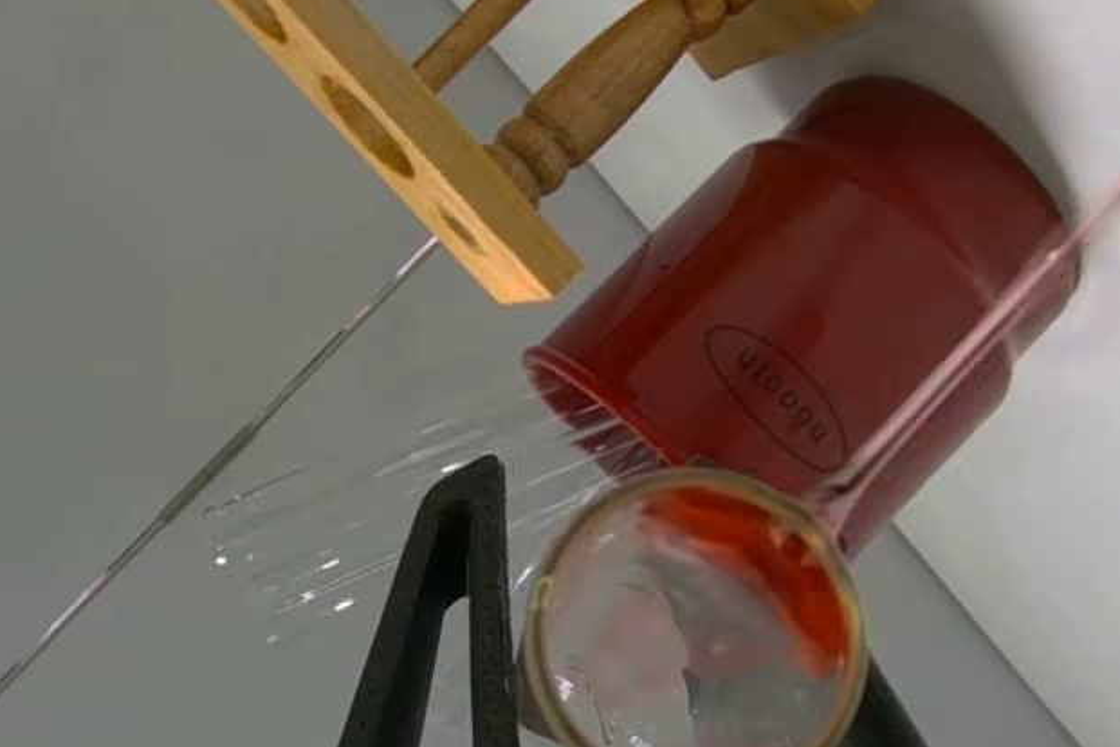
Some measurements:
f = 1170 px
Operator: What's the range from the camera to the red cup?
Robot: Approx. 21.6 cm
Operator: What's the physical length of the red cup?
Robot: Approx. 9.0 cm
